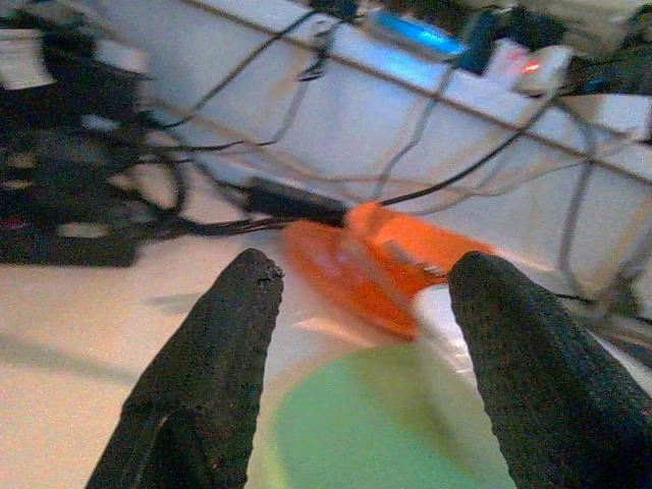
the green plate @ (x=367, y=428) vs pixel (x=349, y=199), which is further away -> pixel (x=349, y=199)
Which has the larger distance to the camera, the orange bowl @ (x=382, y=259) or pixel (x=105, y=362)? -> orange bowl @ (x=382, y=259)
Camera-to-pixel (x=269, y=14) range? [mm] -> 461
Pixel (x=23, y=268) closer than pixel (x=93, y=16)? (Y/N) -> Y
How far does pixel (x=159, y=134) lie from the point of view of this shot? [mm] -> 496
